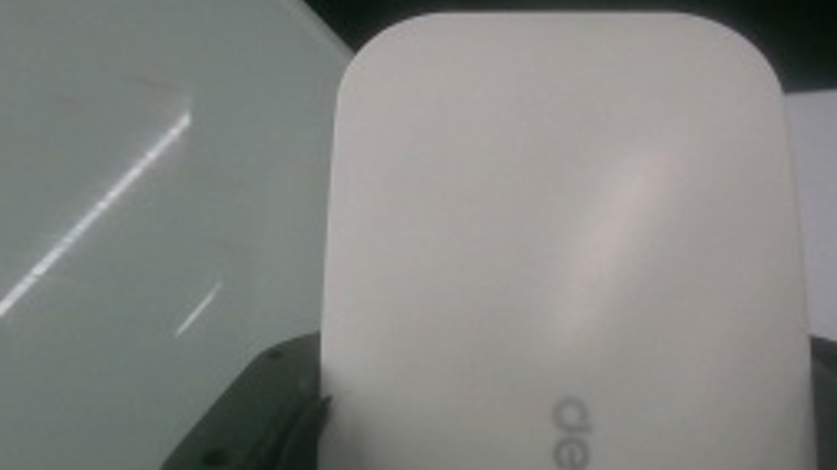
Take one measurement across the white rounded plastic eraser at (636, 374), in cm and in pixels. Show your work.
Real size ≈ 6.0 cm
Opposite edges: (325, 374), (808, 374)
Apparent size = 808 − 325 = 483 px
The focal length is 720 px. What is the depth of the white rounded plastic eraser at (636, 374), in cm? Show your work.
Distance = focal length × real size / apparent size = 720 × 6.0 / 483 = 8.9 cm
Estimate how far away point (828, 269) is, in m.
0.332
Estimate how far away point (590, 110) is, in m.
0.092
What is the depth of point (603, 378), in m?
0.087
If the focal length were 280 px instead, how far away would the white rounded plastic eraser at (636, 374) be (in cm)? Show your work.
Distance = focal length × real size / apparent size = 280 × 6.0 / 483 = 3.5 cm
